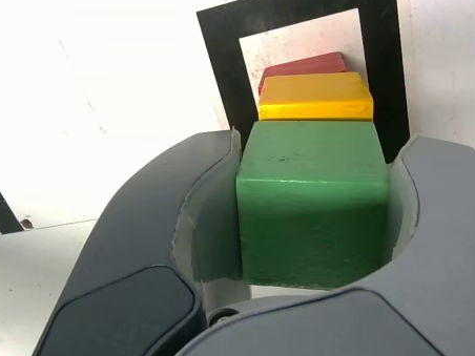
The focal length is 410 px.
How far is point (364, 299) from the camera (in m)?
0.061
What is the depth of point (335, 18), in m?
0.203
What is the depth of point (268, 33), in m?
0.210
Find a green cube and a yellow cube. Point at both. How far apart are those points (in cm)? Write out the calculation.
Green cube: pixel (311, 182), depth ≈ 10.4 cm
Yellow cube: pixel (337, 96), depth ≈ 14.2 cm
Difference across the image ≈ 3.3 cm
Depth difference = 14.2 − 10.4 = 3.8 cm
Total distance = √(difference across the image² + depth difference²) = √(3.3² + 3.8²) = 5.0 cm
